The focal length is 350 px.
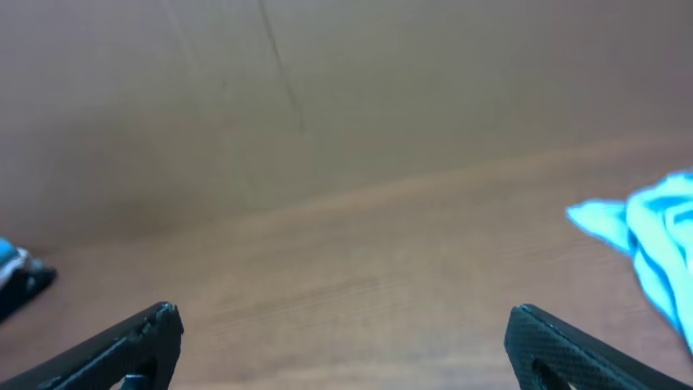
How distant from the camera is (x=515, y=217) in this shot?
433mm

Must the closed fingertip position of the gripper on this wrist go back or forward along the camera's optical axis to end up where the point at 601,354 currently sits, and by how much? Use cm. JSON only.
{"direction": "back", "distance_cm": 3.1}

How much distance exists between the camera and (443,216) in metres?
0.480

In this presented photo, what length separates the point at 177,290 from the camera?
1.612 feet

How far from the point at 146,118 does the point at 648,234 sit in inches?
27.42

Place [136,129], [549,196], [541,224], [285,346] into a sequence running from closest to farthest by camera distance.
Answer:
[285,346]
[541,224]
[549,196]
[136,129]

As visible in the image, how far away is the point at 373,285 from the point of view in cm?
39.2

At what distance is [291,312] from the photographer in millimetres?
388

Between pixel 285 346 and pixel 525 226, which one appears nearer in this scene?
pixel 285 346

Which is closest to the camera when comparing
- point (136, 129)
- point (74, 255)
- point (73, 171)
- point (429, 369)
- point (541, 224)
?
point (429, 369)

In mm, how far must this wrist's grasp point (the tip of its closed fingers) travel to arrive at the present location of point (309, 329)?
285

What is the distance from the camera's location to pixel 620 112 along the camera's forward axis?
555 millimetres

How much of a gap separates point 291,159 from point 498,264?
387 mm

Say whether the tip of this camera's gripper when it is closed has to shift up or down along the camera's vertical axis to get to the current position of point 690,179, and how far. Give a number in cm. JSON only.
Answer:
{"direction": "up", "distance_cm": 5.0}

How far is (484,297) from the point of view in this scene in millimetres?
334

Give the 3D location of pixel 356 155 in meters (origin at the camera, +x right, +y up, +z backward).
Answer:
(0.024, 0.066, -0.615)

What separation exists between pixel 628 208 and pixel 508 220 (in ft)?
0.399

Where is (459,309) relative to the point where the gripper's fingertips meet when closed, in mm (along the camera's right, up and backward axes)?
(110, -74, -235)

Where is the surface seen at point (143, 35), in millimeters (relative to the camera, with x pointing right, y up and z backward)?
(-309, 245, -538)

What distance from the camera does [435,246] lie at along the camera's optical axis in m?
0.425

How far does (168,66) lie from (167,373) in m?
0.583

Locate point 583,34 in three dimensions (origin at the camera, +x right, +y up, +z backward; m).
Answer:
(0.350, 0.232, -0.507)

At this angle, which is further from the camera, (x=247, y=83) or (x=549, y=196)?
(x=247, y=83)

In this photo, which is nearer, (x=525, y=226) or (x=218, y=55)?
(x=525, y=226)

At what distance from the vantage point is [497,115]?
0.569m

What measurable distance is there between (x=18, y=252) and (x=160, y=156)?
0.899 feet

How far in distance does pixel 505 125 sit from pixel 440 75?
13.9 cm
